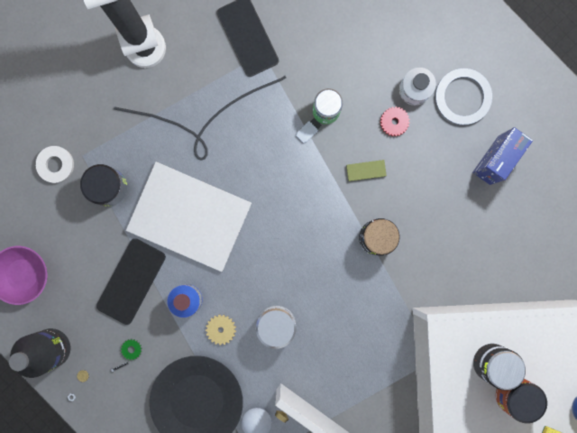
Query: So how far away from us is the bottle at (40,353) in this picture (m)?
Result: 2.23 m
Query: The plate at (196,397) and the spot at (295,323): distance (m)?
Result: 0.26 m
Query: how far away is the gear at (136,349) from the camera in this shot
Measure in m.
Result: 2.45 m
